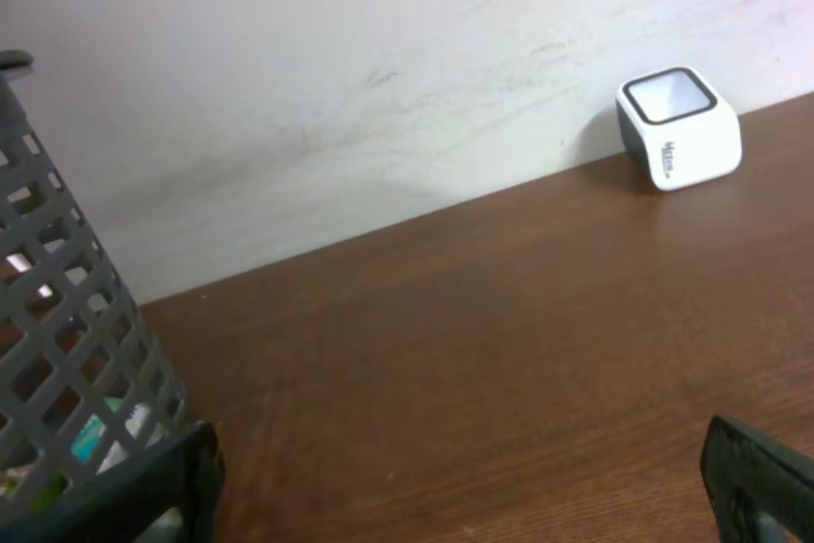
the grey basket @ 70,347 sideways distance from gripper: 22 centimeters to the left.
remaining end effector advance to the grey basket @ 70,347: 16 centimeters.
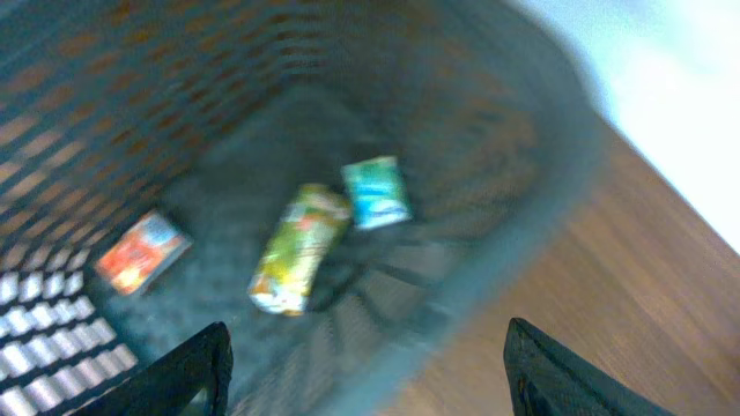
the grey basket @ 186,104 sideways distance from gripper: 18 centimeters to the left.
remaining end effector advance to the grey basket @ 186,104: 30 centimeters.
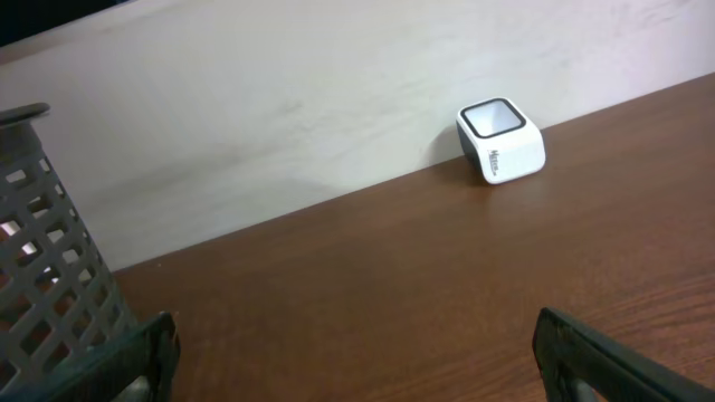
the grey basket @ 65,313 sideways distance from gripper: 22 centimeters to the left.
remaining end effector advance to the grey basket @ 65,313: 13 centimeters.
